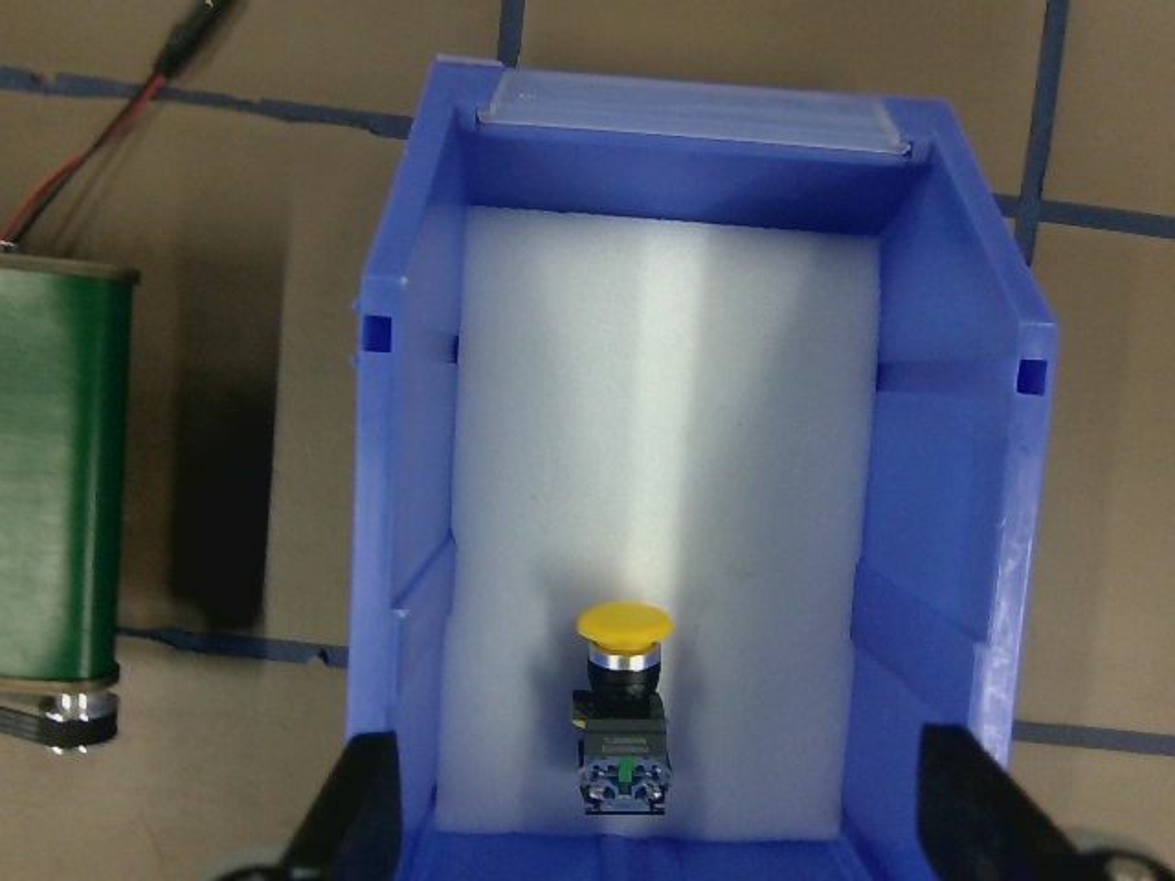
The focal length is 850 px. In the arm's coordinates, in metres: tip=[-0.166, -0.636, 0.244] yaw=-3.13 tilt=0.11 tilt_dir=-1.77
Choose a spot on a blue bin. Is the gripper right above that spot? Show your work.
Blue bin: at (507, 138)
Where the gripper would land: (611, 575)
Offset right in the image ~ -0.036 m
Offset up in the image ~ 0.168 m
Image right, in the arm's axes = (cos(yaw), sin(yaw)) = (cos(-3.13), sin(-3.13)) = (-1.000, -0.012)
Image up, in the arm's axes = (-sin(yaw), cos(yaw)) = (0.012, -1.000)
Move = offset right * image right + offset up * image up = -0.036 * (-1.000, -0.012) + 0.168 * (0.012, -1.000) = (0.038, -0.168) m
Target = tip + move = (-0.166, -0.636) + (0.038, -0.168) = (-0.128, -0.804) m
Distance to move = sqrt(0.038**2 + (-0.168)**2) = 0.172 m
Lined up (within 0.02 m)? 0.172 >= 0.02, so no
